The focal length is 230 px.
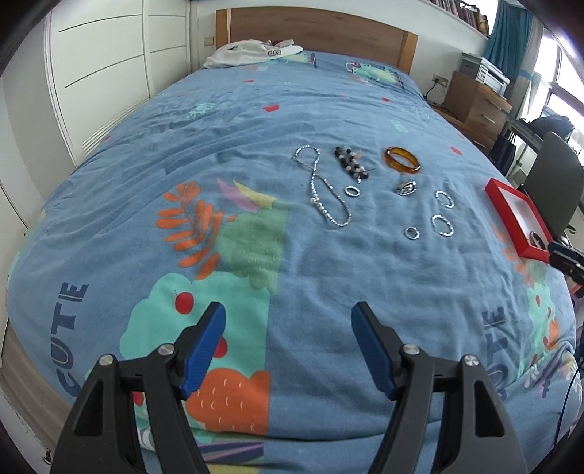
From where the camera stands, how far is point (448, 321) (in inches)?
7.62

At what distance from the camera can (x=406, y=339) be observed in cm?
18.3

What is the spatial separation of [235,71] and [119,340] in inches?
46.55

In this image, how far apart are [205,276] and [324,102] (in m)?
0.562

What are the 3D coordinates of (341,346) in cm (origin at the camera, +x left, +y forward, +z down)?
(-4.6, 18.0, 8.9)

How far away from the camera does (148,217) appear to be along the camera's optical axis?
25.2cm

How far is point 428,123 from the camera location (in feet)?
2.035

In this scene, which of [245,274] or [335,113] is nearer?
[245,274]

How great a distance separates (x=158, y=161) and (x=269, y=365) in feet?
1.197

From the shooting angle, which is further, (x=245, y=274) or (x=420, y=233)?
(x=420, y=233)

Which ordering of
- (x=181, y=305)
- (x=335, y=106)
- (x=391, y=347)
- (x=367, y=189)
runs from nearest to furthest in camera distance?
1. (x=391, y=347)
2. (x=181, y=305)
3. (x=367, y=189)
4. (x=335, y=106)

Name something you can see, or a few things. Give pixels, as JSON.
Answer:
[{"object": "wooden dresser", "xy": [474, 106]}, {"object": "dark chair", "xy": [554, 175]}]

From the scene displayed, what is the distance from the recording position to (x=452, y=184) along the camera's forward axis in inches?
13.56

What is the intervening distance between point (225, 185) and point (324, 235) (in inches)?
5.84

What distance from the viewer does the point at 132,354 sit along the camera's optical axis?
15.7 centimetres

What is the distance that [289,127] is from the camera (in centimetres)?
39.1

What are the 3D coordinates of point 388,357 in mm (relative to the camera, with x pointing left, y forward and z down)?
(-36, 69, 41)

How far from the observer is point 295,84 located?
2.195ft
